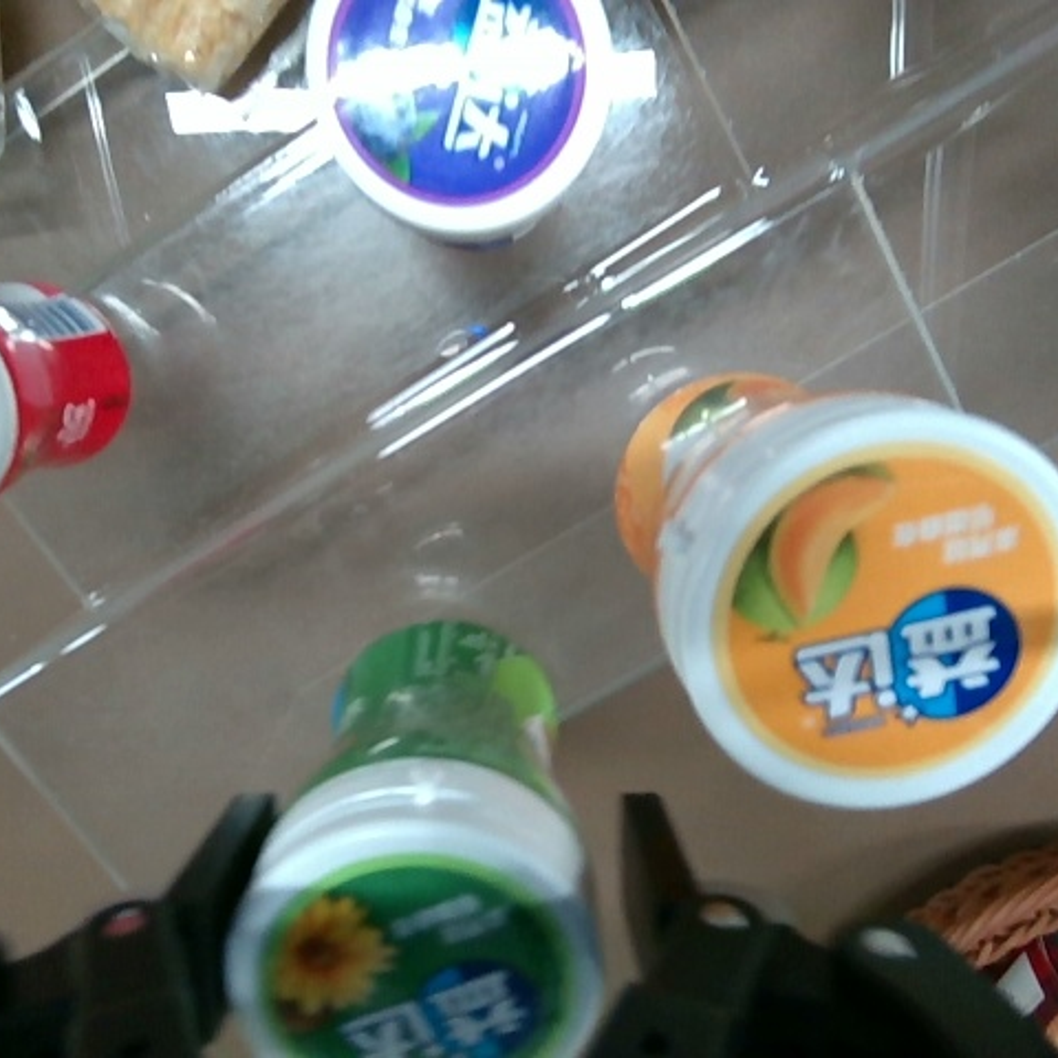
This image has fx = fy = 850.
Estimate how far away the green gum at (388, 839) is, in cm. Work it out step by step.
Actual size: about 4.4 cm
Edges: (270, 839), (578, 839)
Size in pixels = 578 - 270 = 308 px
Depth = focal length * actual size / size in pixels = 850 * 4.4 / 308 = 12.1 cm
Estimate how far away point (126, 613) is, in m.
0.195
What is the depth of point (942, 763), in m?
0.112
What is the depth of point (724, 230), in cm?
17.9
